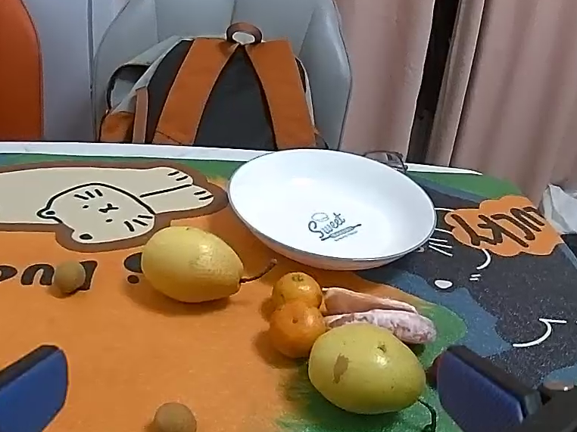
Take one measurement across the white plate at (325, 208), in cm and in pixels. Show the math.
Actual size ≈ 20.4 cm
Opposite edges: (228, 192), (433, 228)
Size in the image = √((433 - 228)² + (228 - 192)²) = 208 px
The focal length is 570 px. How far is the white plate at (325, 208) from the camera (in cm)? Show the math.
Distance = focal length × actual size / size in the image = 570 × 20.4 / 208 = 55.9 cm
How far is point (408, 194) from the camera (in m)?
0.59
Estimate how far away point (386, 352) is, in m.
0.36
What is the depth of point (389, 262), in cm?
48.6
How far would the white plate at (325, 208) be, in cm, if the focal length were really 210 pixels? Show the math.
Distance = focal length × actual size / size in the image = 210 × 20.4 / 208 = 20.6 cm
